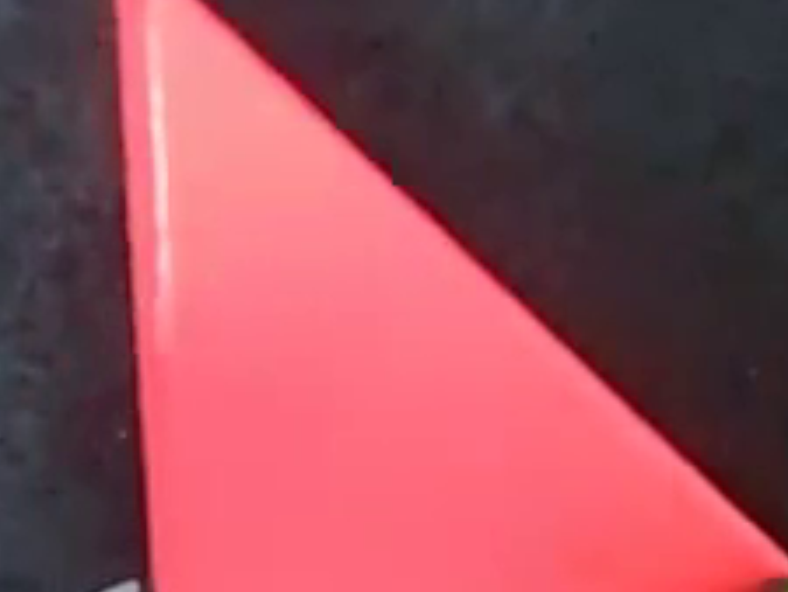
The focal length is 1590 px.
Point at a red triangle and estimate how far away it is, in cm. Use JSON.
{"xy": [446, 583], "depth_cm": 11.0}
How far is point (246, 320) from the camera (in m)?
0.101
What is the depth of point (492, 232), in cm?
10.6
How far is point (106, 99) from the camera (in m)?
0.102
